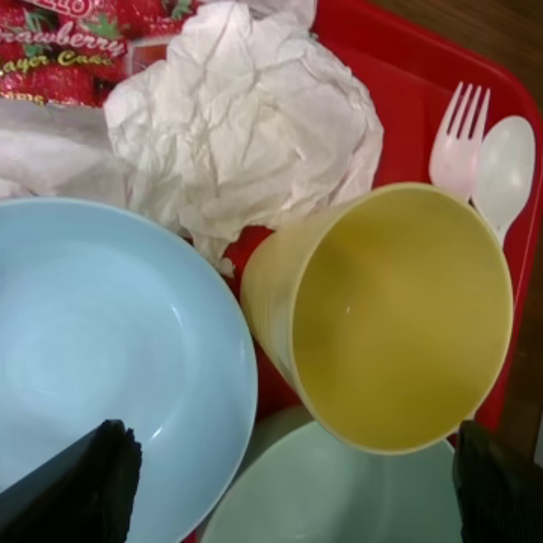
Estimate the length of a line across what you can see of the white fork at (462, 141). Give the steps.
Actual size ≈ 2.2 cm
Edge pixels: (437, 137), (480, 144)
Apparent size = √((480 − 437)² + (144 − 137)²) = 44 px
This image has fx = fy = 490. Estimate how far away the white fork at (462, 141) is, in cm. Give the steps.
Depth = focal length × actual size ÷ apparent size = 490 × 2.2 ÷ 44 = 24.5 cm
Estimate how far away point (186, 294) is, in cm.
18.3
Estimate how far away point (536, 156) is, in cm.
24.5
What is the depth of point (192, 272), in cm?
16.3
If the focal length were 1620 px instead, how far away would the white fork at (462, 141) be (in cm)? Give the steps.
Depth = focal length × actual size ÷ apparent size = 1620 × 2.2 ÷ 44 = 81.0 cm
